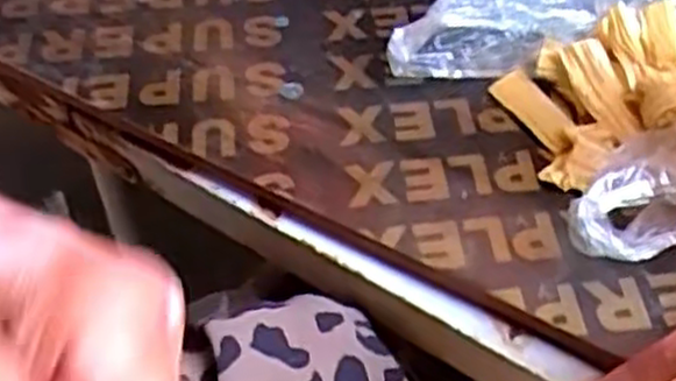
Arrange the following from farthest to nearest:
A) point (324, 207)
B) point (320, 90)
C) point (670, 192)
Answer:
point (320, 90) → point (324, 207) → point (670, 192)

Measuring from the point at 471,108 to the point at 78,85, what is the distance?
236 mm

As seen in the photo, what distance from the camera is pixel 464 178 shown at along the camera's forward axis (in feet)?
1.58

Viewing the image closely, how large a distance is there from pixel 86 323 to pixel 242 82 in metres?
0.36

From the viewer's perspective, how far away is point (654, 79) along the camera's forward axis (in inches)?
19.59

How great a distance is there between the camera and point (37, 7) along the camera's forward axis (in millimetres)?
592

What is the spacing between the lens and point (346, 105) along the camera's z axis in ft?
1.71

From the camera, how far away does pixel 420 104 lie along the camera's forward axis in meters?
0.52

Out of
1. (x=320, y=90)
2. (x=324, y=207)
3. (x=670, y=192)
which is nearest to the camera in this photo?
(x=670, y=192)

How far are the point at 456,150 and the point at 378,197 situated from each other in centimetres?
5.5

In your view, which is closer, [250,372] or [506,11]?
[250,372]

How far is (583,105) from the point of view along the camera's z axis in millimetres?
512

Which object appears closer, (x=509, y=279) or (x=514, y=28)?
(x=509, y=279)

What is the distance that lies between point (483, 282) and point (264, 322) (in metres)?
0.11

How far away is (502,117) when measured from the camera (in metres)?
0.51

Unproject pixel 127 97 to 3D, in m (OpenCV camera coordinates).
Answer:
(-0.124, -0.056, 0.531)

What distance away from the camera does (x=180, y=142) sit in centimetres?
50.4

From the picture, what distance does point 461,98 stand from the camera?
52.6 centimetres

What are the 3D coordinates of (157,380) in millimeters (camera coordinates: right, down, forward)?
(-39, 41, 193)

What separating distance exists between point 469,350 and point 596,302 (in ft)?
0.22

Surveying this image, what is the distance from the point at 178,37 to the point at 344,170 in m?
0.16

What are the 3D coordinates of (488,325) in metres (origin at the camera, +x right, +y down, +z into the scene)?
(0.075, 0.067, 0.431)
